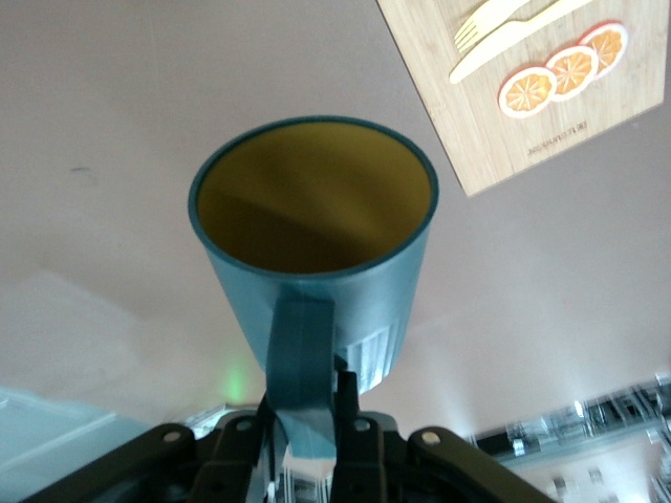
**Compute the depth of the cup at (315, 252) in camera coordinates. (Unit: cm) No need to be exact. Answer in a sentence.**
Looking through the camera, the cup at (315, 252) is about 18cm away.

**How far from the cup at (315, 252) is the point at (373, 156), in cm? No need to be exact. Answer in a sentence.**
The point at (373, 156) and the cup at (315, 252) are 6cm apart.

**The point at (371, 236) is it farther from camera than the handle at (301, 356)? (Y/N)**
Y.

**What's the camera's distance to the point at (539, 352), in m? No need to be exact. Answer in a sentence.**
From the lens, the point at (539, 352) is about 0.95m away.

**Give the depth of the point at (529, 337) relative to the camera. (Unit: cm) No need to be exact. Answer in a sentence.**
The estimated depth of the point at (529, 337) from the camera is 89cm.

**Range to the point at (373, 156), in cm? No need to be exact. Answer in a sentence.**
Measured from the camera, the point at (373, 156) is 15cm away.

